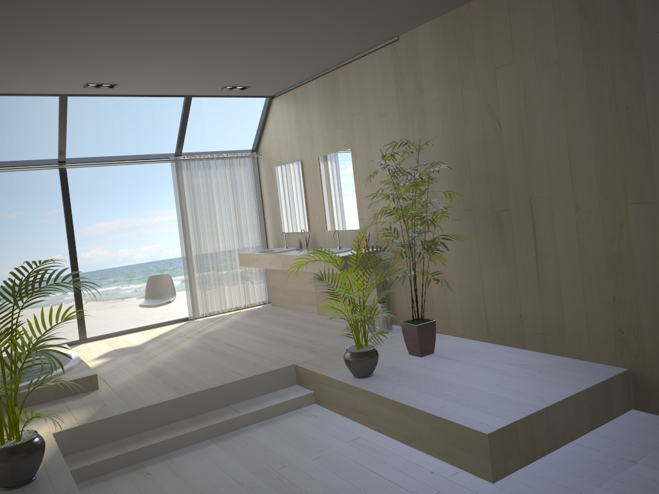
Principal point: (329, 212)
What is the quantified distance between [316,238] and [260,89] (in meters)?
1.92

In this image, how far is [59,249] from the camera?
52.0 ft

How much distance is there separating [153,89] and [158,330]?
2.84 m

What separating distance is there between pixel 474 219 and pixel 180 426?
2.77m

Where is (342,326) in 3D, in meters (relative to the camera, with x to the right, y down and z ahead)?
(0.14, 1.19, 5.96)

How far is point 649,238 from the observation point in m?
3.53

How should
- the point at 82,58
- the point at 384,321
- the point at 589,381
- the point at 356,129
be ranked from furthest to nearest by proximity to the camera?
the point at 356,129 → the point at 384,321 → the point at 82,58 → the point at 589,381

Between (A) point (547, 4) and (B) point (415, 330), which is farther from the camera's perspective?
(B) point (415, 330)

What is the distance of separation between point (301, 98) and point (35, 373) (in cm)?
403

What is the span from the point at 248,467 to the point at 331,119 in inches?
152

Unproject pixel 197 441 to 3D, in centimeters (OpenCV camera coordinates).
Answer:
(-92, 160, 398)

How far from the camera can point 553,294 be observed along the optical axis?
13.6 feet

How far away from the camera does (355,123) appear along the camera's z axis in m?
5.94

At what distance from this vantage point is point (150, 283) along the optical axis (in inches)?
268

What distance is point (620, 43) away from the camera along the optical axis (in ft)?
11.6

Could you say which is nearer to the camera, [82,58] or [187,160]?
[82,58]

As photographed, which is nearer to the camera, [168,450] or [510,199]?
[168,450]

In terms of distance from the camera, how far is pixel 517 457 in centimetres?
310

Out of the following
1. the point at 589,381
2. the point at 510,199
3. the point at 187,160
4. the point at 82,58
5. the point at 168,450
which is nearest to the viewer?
the point at 589,381

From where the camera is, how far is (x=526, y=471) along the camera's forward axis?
3084 millimetres

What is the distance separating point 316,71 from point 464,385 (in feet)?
12.6

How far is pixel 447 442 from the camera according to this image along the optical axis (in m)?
3.25

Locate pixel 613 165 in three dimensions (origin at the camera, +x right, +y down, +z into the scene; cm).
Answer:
(183, -30, 367)
